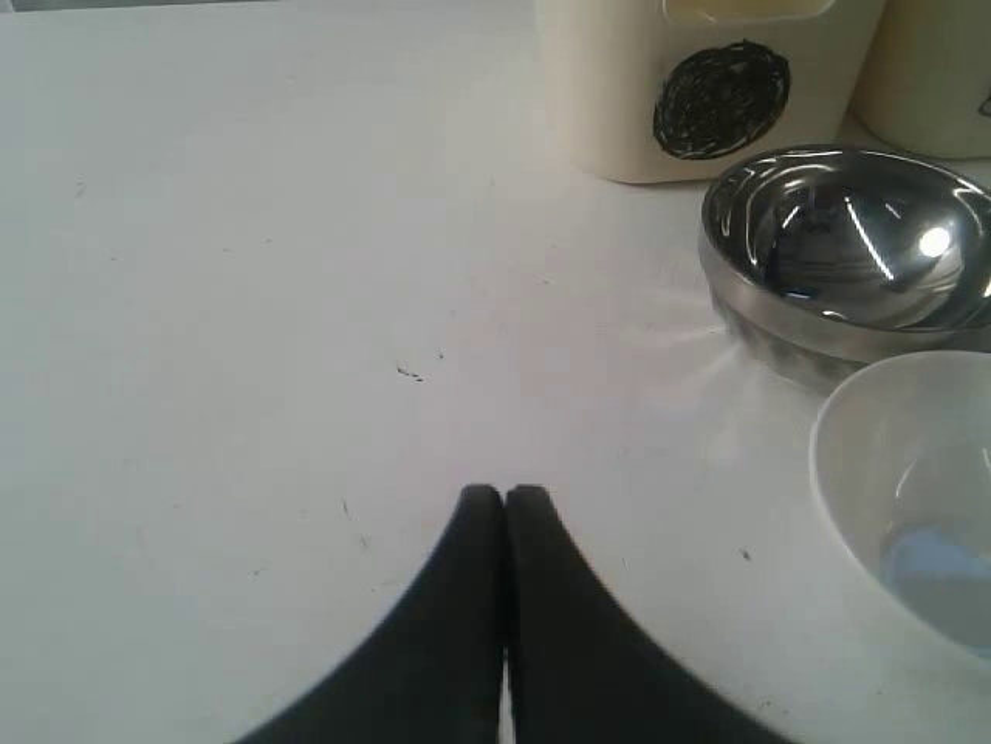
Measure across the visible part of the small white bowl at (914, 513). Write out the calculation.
Real size: about 7.7 cm
Edges: (900, 357), (900, 602)
Apparent size = 602 - 357 = 245 px
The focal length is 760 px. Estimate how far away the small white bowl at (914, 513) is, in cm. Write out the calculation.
Distance from the camera = focal length * real size / apparent size = 760 * 7.7 / 245 = 23.9 cm
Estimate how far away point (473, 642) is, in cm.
7.5
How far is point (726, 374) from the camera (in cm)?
31.3
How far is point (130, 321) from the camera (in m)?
0.348
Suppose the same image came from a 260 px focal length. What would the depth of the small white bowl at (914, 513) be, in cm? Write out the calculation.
Distance from the camera = focal length * real size / apparent size = 260 * 7.7 / 245 = 8.2 cm
